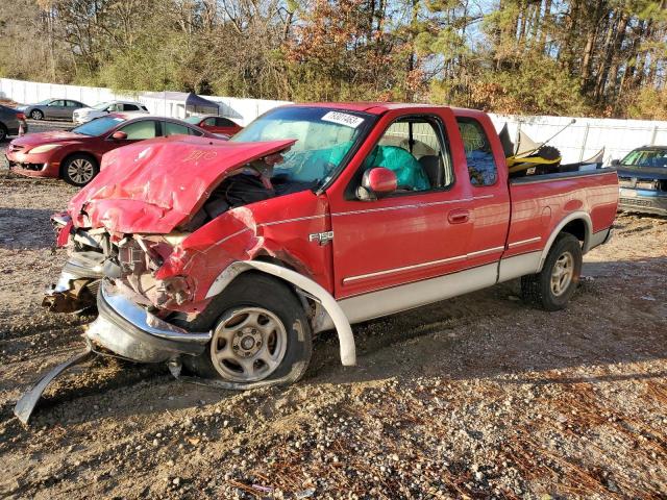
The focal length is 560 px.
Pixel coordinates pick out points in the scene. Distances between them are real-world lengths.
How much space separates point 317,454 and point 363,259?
1.38 metres

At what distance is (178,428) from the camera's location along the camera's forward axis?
3299mm

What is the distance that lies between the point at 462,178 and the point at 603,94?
26.5 metres

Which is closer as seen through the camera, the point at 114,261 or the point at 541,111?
the point at 114,261

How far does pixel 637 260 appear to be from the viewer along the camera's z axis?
857cm

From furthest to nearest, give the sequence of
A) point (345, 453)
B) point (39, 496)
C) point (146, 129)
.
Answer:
point (146, 129) → point (345, 453) → point (39, 496)

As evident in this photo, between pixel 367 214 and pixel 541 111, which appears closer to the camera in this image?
pixel 367 214

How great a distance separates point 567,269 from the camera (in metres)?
6.10

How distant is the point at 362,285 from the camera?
4039mm

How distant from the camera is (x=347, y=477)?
2979 mm

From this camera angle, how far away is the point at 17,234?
7348mm

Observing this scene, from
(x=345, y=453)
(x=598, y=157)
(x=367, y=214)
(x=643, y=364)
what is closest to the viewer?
(x=345, y=453)

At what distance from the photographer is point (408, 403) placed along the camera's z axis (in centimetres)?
381

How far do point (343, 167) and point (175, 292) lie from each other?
1.43 m

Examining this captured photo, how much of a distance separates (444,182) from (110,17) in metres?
50.4

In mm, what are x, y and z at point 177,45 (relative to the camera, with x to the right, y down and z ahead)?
(-10674, -14029, 38688)

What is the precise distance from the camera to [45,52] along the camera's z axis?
52.6 m

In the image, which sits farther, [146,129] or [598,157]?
[146,129]

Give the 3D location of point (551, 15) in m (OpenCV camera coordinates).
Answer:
(10.02, -10.79, 25.92)

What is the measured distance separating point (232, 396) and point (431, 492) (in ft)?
4.54

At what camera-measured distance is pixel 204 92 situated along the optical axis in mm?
39000

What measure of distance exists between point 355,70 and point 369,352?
30.8 m

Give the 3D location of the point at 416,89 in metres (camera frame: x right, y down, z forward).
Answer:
(4.47, -8.69, 30.48)
